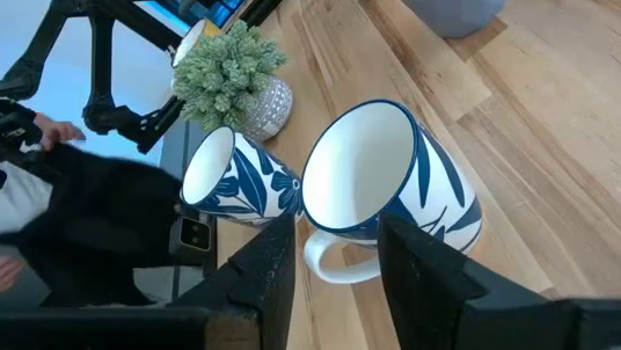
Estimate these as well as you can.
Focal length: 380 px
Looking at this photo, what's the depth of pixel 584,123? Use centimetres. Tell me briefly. The depth of pixel 584,123 is 24.3 centimetres.
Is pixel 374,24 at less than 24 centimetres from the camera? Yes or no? no
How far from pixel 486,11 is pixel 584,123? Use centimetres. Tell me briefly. From pixel 584,123 to pixel 486,11 it is 13.6 centimetres.
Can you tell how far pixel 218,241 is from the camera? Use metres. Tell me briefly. Pixel 218,241 has a depth from the camera of 0.491 metres.
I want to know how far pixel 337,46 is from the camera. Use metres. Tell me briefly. In this image, the depth of pixel 337,46 is roughly 0.490 metres.
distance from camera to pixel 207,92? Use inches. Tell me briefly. In this image, the depth of pixel 207,92 is roughly 16.9 inches.
